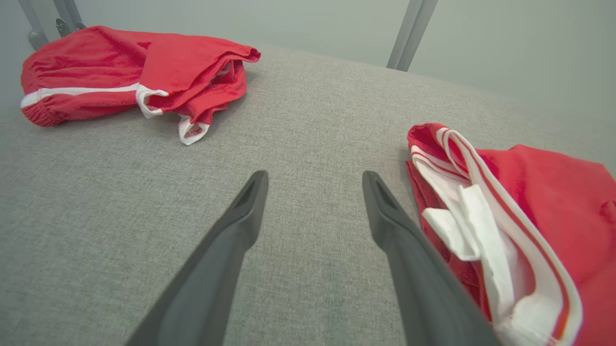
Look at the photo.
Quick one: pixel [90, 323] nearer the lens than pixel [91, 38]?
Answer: Yes
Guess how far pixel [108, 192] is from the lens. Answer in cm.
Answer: 16
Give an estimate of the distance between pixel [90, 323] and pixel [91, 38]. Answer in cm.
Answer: 28
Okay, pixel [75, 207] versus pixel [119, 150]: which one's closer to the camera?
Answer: pixel [75, 207]
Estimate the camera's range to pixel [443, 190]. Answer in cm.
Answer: 16
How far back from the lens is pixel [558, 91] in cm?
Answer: 70
